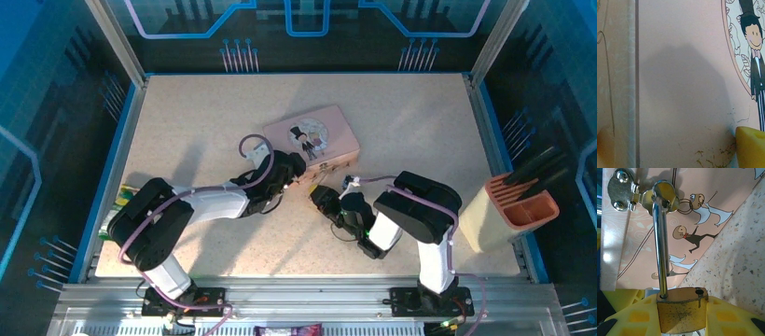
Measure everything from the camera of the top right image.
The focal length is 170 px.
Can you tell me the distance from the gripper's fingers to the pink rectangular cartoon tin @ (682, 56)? Approx. 4.5 centimeters.
